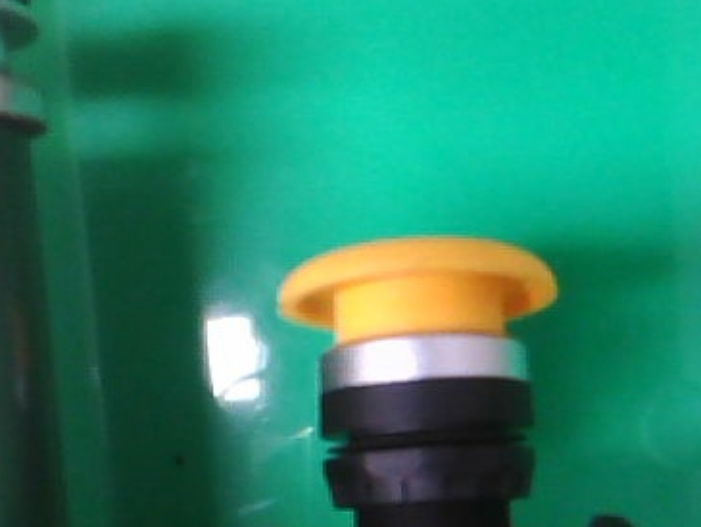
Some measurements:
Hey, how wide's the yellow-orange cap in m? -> 0.011 m
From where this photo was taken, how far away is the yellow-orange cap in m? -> 0.115 m
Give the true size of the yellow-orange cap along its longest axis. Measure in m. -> 0.036 m
